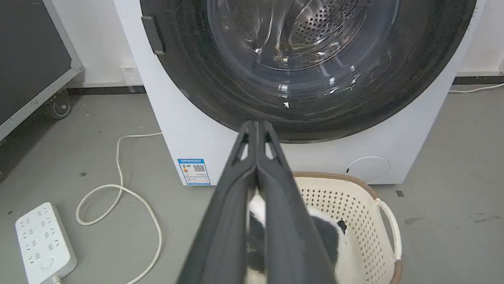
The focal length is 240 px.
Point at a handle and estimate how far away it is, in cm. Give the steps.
Location: (153, 34)
Edges: (147, 15), (161, 54)
Size in pixels = √((161 − 147)² + (54 − 15)²) = 41 px
True size ≈ 6.0 cm
Depth = focal length × true size / size in pixels = 240 × 6.0 / 41 = 35.1 cm
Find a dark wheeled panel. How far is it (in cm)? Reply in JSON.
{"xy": [5, 56], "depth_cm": 75.0}
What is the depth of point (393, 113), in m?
0.436
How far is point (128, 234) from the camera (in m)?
0.603
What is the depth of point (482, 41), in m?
0.927
